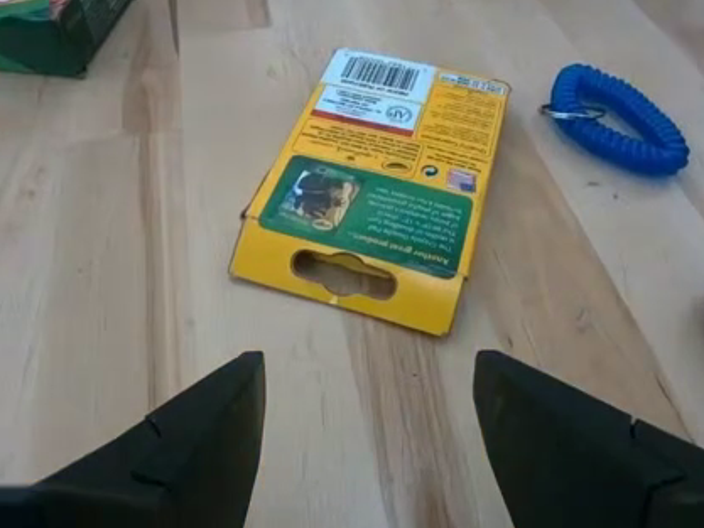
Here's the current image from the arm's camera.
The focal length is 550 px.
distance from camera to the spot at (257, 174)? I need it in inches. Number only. 8
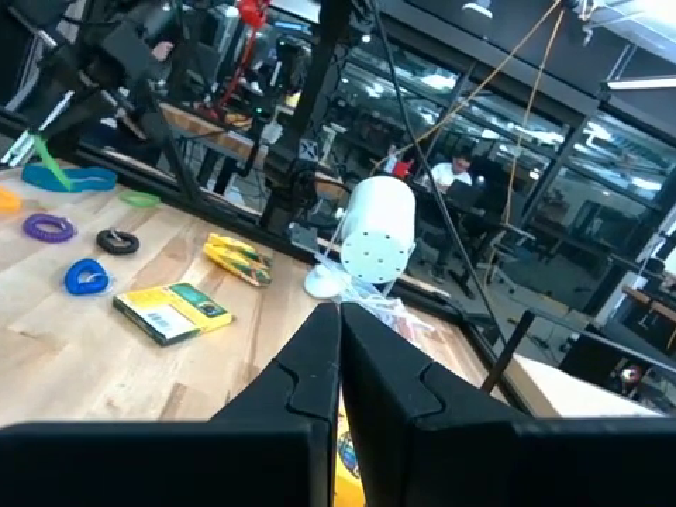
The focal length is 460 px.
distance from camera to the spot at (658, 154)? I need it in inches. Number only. 153
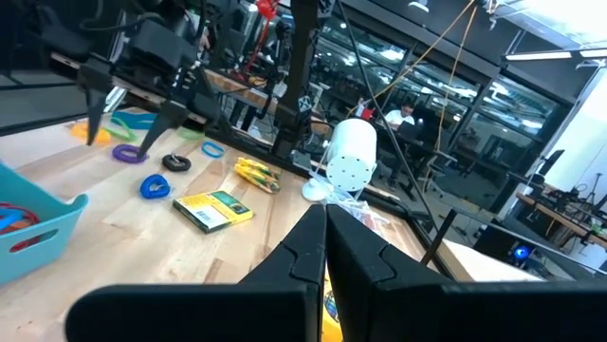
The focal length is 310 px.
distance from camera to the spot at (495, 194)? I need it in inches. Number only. 157
